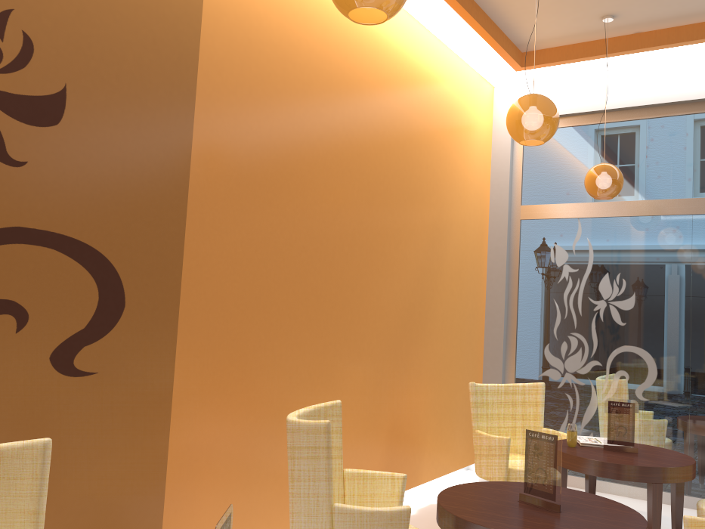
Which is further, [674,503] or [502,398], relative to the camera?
[502,398]

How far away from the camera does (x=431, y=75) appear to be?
566 centimetres

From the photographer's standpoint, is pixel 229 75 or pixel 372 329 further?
pixel 372 329

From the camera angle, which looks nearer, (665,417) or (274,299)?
(274,299)

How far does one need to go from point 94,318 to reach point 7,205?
61cm

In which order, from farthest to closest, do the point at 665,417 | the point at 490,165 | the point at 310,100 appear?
1. the point at 490,165
2. the point at 665,417
3. the point at 310,100

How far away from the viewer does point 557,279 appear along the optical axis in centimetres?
642

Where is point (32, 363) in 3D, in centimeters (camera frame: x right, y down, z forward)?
(-128, 39, 269)

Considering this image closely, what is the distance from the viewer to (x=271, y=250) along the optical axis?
3920 millimetres

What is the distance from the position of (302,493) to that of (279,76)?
7.78ft

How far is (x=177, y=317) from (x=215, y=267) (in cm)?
36

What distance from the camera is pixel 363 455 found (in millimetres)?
4779

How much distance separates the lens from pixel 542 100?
373 centimetres

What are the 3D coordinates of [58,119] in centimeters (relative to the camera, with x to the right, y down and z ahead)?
(-121, -60, 277)

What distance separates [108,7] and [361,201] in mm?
2221

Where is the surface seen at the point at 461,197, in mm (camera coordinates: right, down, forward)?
(1006, -618, 6185)

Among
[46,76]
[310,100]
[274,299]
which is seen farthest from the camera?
[310,100]

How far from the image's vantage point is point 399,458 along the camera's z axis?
522 cm

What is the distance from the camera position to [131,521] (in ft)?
10.2

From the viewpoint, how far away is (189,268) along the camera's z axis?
3381mm

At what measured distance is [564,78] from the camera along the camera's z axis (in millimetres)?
6467

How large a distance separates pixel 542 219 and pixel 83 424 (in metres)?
4.88

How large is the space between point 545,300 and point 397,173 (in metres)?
2.24
